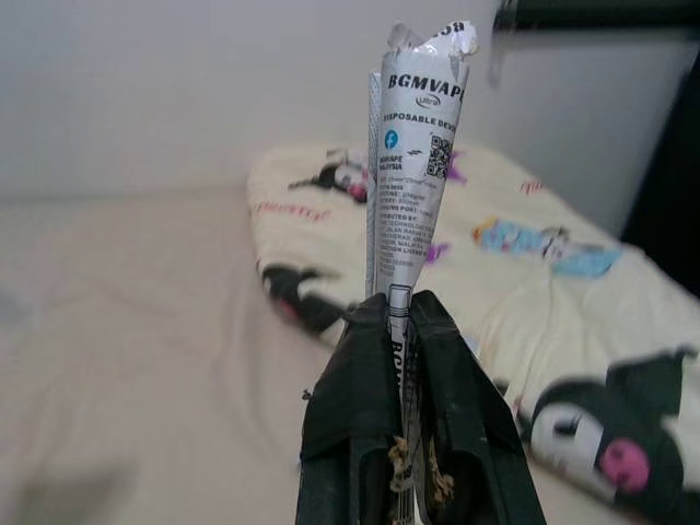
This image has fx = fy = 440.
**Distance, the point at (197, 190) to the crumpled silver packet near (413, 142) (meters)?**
0.971 meters

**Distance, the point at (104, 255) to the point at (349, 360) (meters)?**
0.840 meters

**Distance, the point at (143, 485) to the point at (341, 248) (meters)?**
0.411 meters

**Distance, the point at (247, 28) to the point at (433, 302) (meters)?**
0.913 meters

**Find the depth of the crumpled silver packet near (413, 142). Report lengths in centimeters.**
9.9 centimeters

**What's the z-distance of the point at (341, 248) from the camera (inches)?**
28.0 inches

